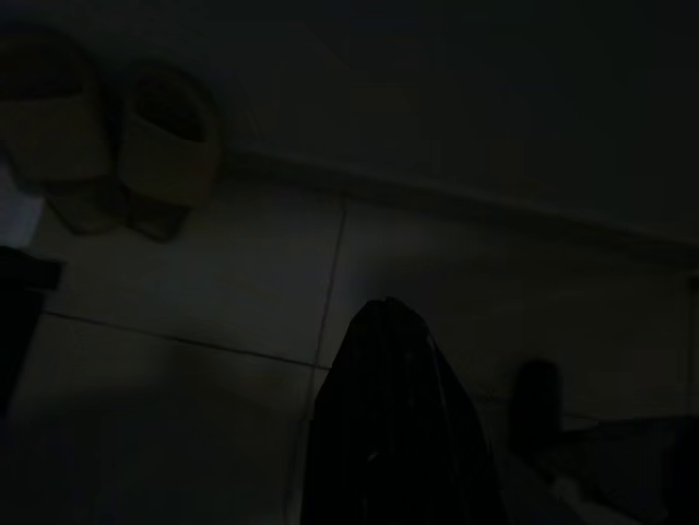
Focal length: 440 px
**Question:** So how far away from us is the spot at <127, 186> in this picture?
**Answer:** 609 mm

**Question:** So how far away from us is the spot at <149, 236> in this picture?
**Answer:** 685 mm

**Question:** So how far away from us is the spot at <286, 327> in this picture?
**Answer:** 691 mm

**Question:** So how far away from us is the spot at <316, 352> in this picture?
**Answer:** 682 mm

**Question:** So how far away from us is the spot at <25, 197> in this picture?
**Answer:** 640 mm

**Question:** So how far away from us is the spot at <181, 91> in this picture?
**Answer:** 505 mm

